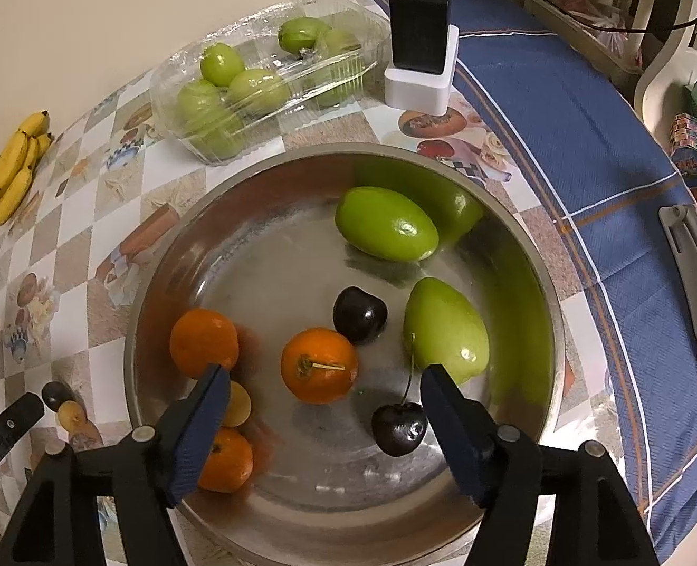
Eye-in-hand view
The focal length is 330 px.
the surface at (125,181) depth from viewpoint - 24 cm.
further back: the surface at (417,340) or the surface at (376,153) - The surface at (376,153).
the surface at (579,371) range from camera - 15 cm.
